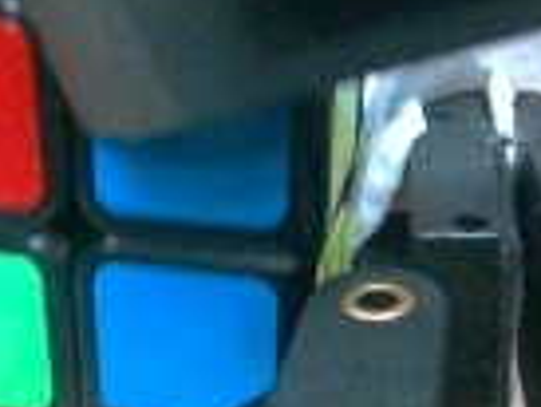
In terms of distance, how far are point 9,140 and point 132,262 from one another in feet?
0.038

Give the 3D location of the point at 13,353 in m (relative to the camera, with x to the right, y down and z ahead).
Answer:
(-0.019, 0.011, 0.069)

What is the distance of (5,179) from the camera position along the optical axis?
6.2cm

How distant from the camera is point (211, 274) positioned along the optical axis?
6.1 centimetres

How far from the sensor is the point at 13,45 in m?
0.058

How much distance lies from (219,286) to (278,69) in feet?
0.067

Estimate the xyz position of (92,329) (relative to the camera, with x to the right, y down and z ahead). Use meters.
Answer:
(-0.012, 0.009, 0.066)

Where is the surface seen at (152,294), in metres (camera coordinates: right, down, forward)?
(-0.008, 0.006, 0.063)

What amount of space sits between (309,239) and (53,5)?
22 mm

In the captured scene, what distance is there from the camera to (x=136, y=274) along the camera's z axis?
6.3 centimetres

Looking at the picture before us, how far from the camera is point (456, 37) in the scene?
0.044m

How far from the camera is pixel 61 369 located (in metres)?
0.069

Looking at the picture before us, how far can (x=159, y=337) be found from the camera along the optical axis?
65mm

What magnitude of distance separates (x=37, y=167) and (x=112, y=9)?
0.018 metres

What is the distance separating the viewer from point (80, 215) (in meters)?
0.063

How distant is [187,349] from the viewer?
65 mm
